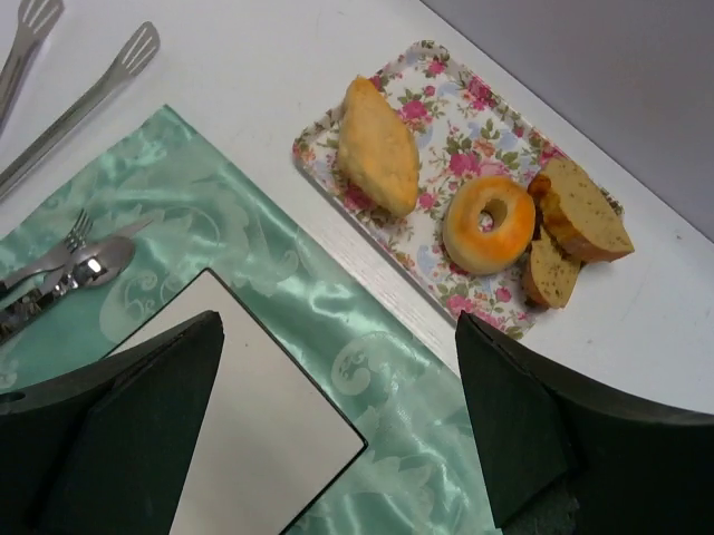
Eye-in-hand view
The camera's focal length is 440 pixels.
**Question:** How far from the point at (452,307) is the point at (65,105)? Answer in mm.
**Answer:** 451mm

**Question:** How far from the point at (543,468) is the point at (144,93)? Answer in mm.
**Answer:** 515mm

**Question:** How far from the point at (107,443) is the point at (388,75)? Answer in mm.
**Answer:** 476mm

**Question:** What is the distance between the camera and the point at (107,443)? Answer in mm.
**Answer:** 79mm

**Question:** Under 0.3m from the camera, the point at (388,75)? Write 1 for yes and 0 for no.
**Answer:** 0

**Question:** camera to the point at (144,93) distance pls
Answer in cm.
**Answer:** 46.1cm

